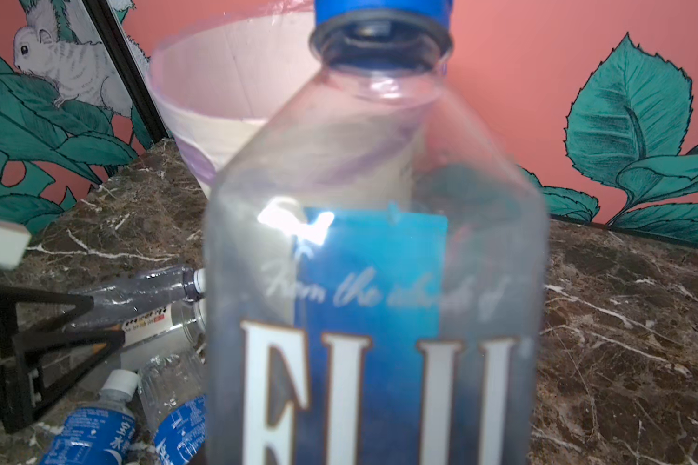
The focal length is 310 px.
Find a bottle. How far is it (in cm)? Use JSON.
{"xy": [86, 454], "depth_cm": 28.4}
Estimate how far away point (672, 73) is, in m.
0.413
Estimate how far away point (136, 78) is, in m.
0.717
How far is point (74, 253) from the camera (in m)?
0.525
